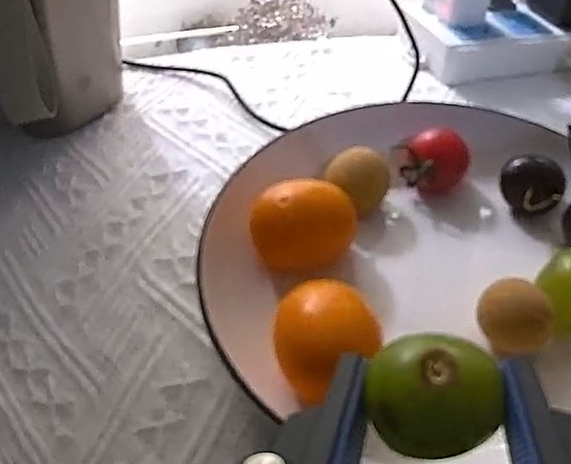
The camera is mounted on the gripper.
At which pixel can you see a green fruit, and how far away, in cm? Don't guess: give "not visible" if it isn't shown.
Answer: (432, 392), 9.8 cm
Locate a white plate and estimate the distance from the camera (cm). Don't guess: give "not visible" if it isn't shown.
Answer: (230, 219), 18.3 cm
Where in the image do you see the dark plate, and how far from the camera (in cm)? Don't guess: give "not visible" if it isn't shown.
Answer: not visible
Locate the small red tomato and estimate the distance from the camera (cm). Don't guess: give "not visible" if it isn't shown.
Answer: (439, 158), 20.7 cm
